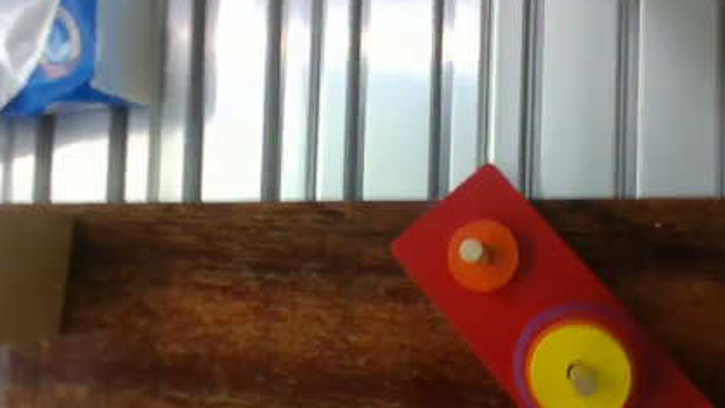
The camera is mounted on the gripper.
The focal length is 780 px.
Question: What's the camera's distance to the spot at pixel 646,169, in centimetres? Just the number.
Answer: 31.7

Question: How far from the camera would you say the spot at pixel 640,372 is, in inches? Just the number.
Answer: 11.4

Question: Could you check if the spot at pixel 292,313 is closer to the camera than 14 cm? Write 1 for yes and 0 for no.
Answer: 0

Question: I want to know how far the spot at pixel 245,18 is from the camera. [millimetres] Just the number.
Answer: 355

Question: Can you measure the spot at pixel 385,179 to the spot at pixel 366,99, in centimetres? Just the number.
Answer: 3.6

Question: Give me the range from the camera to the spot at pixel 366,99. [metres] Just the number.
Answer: 0.342

